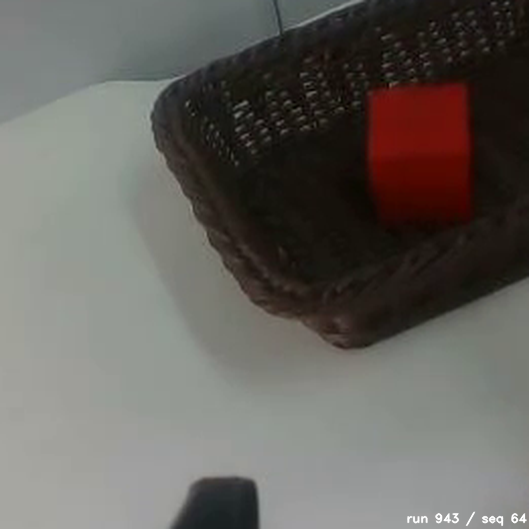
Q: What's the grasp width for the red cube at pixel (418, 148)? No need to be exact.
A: 51 mm
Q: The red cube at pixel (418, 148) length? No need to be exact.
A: 73 mm
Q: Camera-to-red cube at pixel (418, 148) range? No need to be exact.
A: 598 mm
